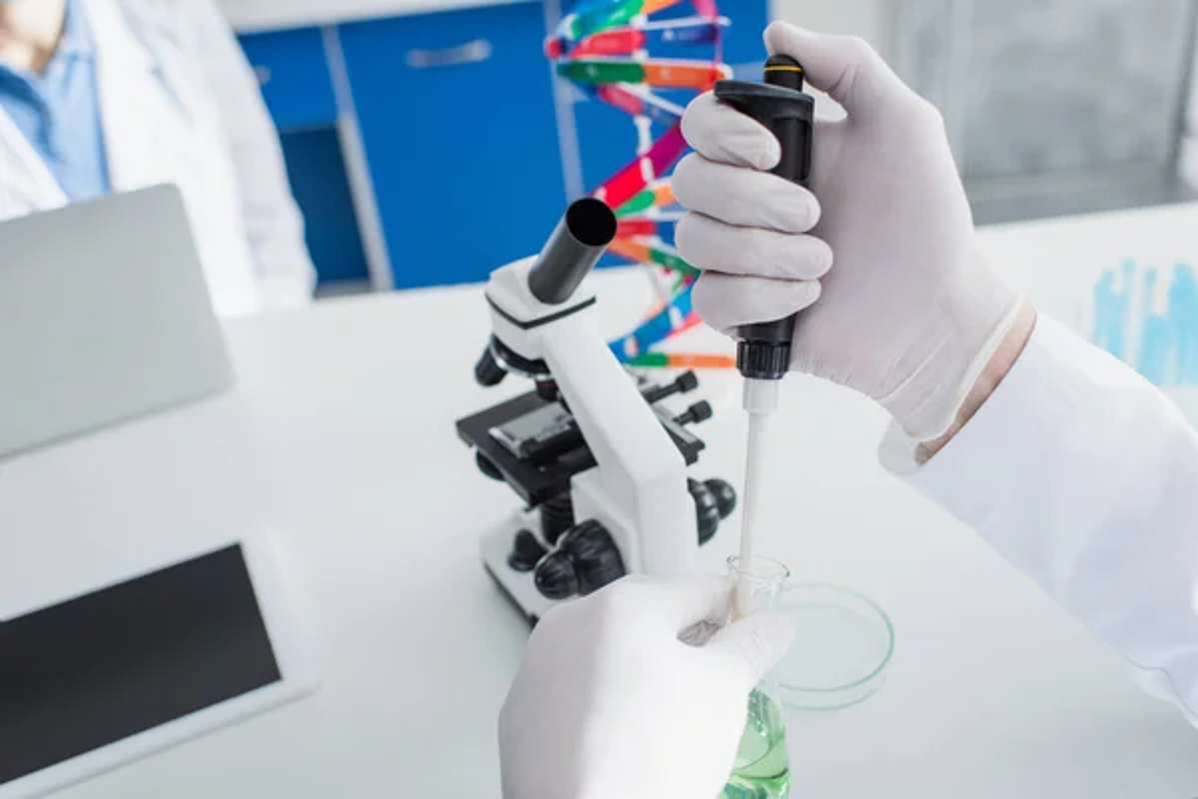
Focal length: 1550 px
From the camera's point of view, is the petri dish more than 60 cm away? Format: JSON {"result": true}
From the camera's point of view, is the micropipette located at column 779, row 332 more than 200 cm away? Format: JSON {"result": false}
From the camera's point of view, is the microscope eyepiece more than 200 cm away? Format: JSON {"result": false}
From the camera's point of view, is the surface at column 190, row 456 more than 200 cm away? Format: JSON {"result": false}
